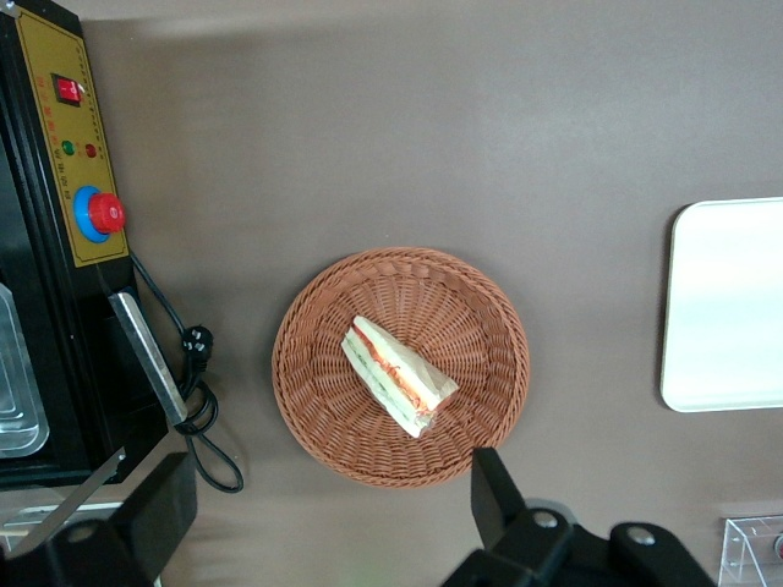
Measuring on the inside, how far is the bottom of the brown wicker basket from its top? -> 4.6 centimetres
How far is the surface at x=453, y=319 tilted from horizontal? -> 2°
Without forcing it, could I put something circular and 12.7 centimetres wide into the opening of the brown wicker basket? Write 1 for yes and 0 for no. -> 1
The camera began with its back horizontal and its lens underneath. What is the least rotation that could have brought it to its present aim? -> 12°
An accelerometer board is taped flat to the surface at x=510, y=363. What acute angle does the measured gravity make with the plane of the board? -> 34°
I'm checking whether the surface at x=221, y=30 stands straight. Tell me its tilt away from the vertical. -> 90°
